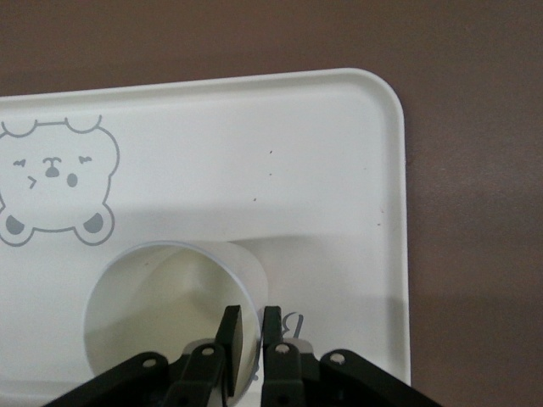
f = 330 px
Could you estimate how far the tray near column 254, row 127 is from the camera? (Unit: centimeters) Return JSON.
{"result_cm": 21.1}
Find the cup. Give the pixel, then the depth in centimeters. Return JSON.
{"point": [161, 305], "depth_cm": 18.9}
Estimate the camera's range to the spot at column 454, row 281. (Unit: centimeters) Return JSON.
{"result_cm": 19.7}
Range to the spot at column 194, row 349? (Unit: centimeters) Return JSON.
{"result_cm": 11.8}
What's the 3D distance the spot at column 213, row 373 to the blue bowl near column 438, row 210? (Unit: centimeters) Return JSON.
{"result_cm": null}
